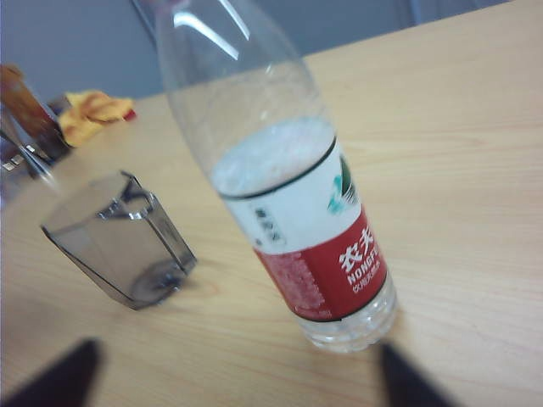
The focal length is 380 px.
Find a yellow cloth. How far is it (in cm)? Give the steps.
Location: (95, 109)
Opposite edges: (81, 92), (102, 127)
Span in the image = sqrt((102 - 81)^2 + (127 - 92)^2) = 41 px
Actual span ≈ 10.5 cm
Depth = focal length * actual span / span in the image = 380 * 10.5 / 41 = 97.3 cm
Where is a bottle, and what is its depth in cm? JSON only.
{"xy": [249, 110], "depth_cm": 14.8}
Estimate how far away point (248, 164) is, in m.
0.156
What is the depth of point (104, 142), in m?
0.902
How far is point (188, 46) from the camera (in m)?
0.139
